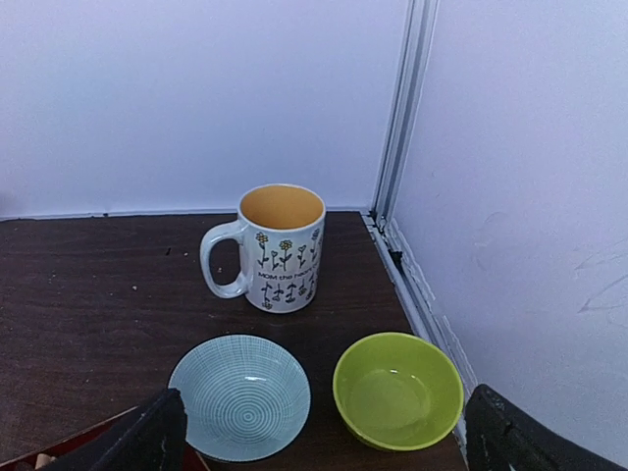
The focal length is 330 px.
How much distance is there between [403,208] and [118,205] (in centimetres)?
48.7

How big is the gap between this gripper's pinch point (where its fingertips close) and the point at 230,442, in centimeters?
18.1

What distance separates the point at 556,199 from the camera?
0.23m

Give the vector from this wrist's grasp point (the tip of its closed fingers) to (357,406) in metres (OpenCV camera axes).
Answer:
(0.033, 0.102, 0.179)

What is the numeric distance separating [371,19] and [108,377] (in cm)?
55.0

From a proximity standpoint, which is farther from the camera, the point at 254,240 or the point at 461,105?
the point at 461,105

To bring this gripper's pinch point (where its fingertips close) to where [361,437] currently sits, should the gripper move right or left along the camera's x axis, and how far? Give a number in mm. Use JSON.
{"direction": "right", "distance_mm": 31}

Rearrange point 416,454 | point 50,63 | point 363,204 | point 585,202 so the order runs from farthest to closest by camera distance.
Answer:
point 363,204 > point 50,63 > point 416,454 > point 585,202

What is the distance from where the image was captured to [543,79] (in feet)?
0.74

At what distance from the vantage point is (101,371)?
0.884 ft

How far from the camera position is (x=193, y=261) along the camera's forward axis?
0.42 meters

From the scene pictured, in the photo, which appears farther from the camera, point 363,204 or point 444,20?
point 363,204

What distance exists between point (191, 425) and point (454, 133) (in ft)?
1.35

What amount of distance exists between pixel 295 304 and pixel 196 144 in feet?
0.95

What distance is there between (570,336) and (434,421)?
0.450ft

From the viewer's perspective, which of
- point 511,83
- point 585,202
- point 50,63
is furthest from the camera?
point 50,63

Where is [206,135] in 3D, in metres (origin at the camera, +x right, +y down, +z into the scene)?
(-0.169, -0.147, 0.469)

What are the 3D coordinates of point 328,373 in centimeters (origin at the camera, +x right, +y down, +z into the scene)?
(0.9, 13.9, 31.1)

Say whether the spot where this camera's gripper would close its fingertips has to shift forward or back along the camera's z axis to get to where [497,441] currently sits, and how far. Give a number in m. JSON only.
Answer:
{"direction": "back", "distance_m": 0.023}

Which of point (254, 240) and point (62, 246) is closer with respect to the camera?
point (254, 240)

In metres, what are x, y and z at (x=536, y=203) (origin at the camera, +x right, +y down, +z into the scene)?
(0.193, -0.026, 0.252)

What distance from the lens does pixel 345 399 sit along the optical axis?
267mm

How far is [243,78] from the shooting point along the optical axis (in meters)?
0.43

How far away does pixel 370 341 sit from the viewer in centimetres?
28.8

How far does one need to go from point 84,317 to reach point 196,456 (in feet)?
0.73

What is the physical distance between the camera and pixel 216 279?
0.40 metres

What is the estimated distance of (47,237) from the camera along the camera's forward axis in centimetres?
41.3
